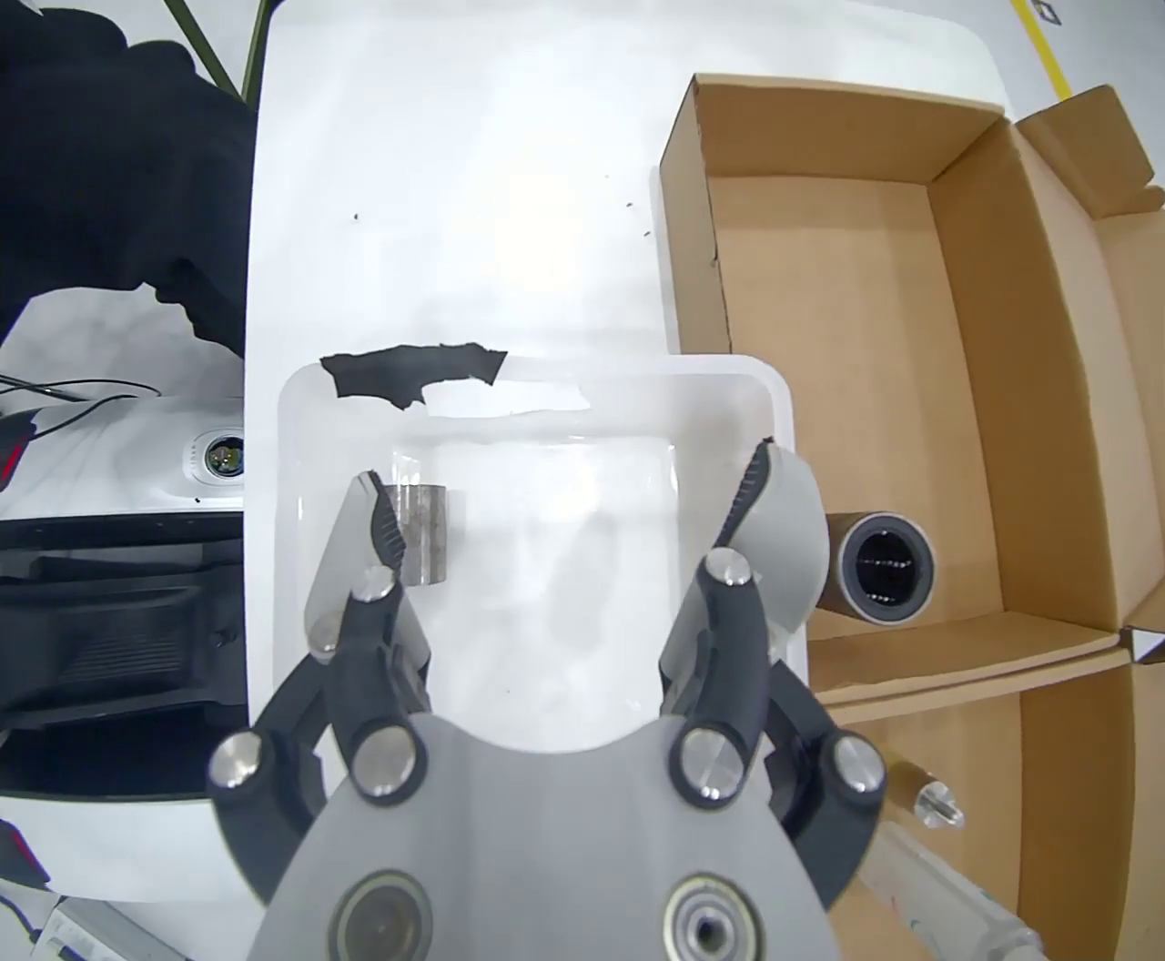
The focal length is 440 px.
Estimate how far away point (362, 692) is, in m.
0.070
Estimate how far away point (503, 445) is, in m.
0.258
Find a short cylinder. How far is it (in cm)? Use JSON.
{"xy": [423, 537], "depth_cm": 21.7}
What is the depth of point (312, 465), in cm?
17.6
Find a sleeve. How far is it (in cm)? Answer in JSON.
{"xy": [878, 570], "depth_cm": 20.3}
